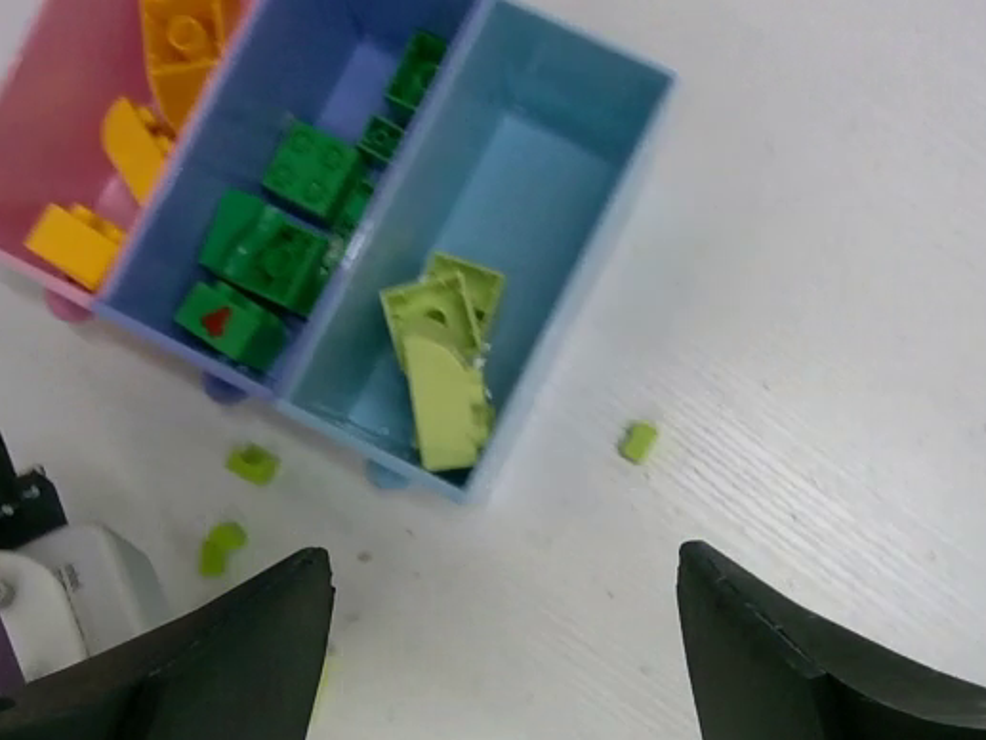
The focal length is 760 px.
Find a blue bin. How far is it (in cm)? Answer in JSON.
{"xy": [502, 180], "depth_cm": 32.9}
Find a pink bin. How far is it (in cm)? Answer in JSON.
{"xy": [33, 157], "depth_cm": 29.6}
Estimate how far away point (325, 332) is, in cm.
26.3
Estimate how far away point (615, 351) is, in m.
0.327
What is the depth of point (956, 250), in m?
0.323
